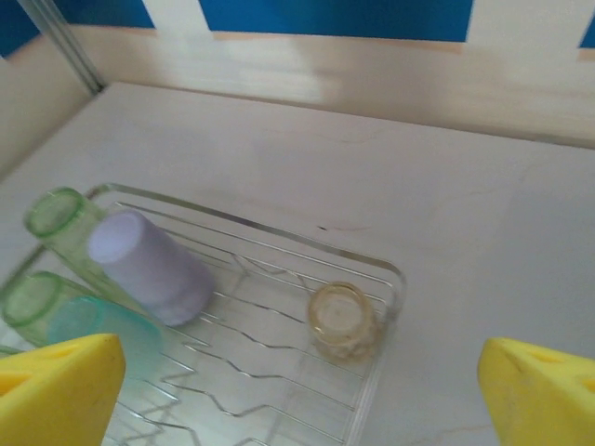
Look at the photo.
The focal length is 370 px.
Need depth of the amber cup @ (343, 321) from the camera. [m] Answer in a sentence.
Answer: The amber cup @ (343, 321) lies at roughly 0.311 m from the camera.
Compared with the spot at pixel (527, 206), is the spot at pixel (45, 410) closer to the camera? Return a boolean.
Answer: true
Verify: the spot at pixel (190, 98) has smaller depth from the camera than the spot at pixel (201, 408). Return a boolean.
Answer: false
Between the spot at pixel (208, 136) and the spot at pixel (165, 267), which is nearer the lens? Answer in a sentence.
Answer: Looking at the spot at pixel (165, 267) and the spot at pixel (208, 136), the camera sits closer to the spot at pixel (165, 267).
